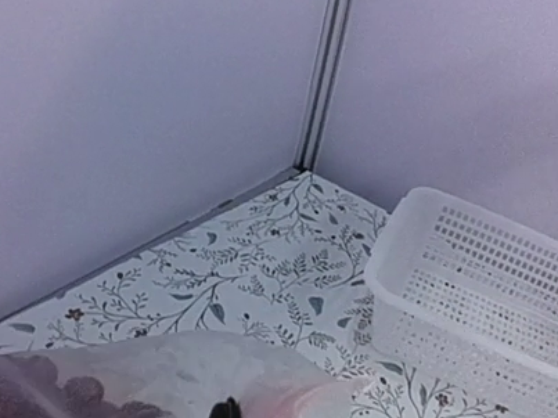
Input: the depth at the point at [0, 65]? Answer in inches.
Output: 12.8
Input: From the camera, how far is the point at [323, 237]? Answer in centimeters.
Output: 67.1
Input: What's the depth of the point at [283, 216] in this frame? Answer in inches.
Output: 27.3
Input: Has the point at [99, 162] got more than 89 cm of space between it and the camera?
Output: nope
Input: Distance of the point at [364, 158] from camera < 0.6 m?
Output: nope
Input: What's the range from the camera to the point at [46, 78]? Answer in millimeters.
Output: 370
